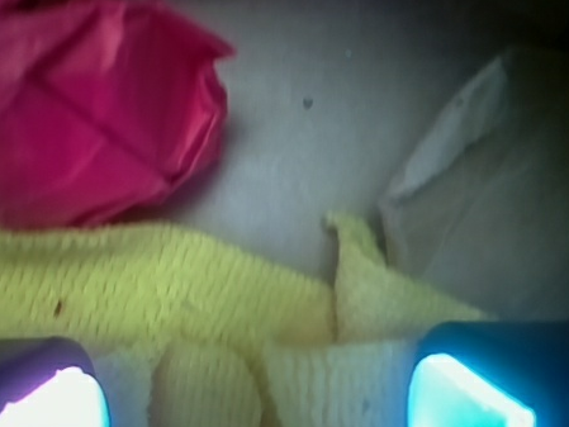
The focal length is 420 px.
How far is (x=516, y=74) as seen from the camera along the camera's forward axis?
9.1 cm

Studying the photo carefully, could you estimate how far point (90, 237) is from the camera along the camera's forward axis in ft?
0.25

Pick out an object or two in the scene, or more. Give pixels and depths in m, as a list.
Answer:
- bag [515, 185]: 0.091 m
- red wad [46, 96]: 0.043 m

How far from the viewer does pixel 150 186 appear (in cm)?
6.4

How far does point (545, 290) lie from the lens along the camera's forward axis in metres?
0.09

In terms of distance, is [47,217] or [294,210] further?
[294,210]

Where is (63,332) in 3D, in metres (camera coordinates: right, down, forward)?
(-0.043, 0.024, 0.078)

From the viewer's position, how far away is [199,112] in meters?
0.07

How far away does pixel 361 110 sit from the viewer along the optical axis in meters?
0.09

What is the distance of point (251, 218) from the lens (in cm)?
8.9

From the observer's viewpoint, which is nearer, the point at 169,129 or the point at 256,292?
the point at 169,129

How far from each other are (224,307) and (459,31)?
0.08 metres

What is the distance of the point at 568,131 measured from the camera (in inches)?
3.60

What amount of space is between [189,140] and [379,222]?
4.6 cm

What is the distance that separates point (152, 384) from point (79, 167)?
0.05 metres

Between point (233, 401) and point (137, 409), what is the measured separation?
19 mm

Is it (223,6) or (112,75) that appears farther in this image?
(223,6)

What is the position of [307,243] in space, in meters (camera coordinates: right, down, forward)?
(0.005, 0.007, 0.090)
